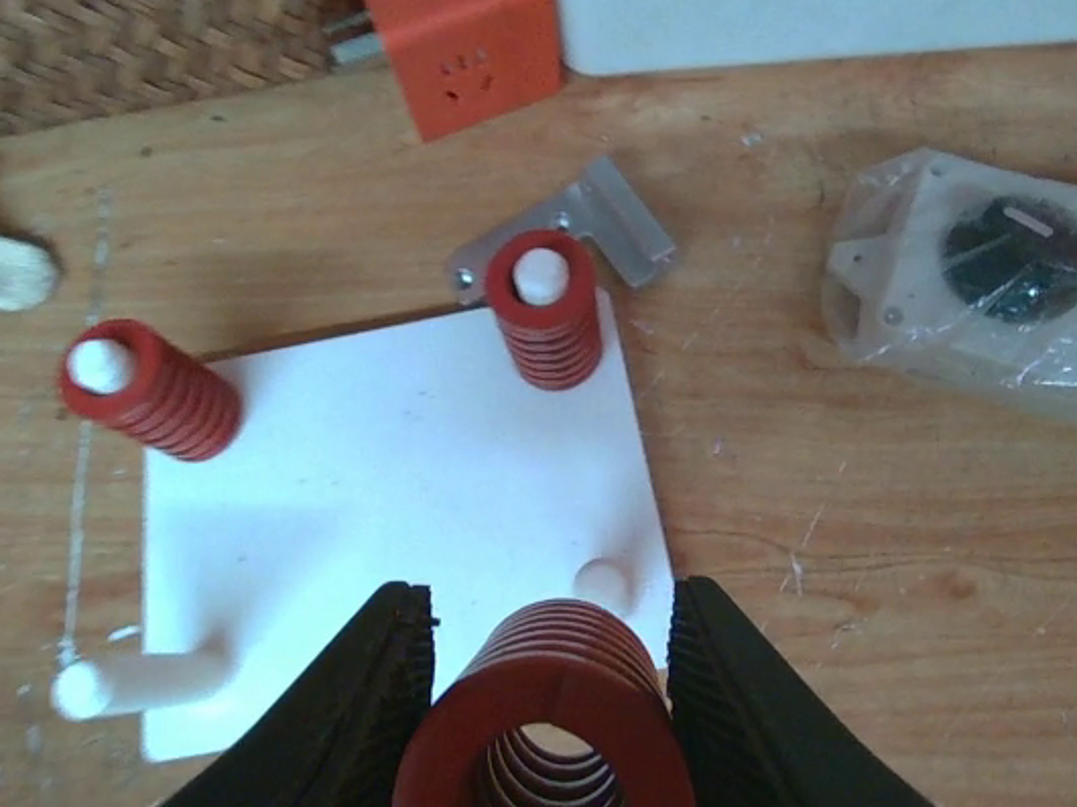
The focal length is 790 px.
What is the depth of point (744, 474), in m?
0.252
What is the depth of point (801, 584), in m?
0.239
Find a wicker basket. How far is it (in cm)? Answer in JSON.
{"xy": [106, 17], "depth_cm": 27.0}
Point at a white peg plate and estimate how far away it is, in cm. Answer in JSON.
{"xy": [391, 472], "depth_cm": 24.7}
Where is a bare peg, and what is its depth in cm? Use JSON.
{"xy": [604, 580], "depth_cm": 21.8}
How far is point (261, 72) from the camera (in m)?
0.298
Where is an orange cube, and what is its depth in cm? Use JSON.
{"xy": [448, 1], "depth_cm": 25.6}
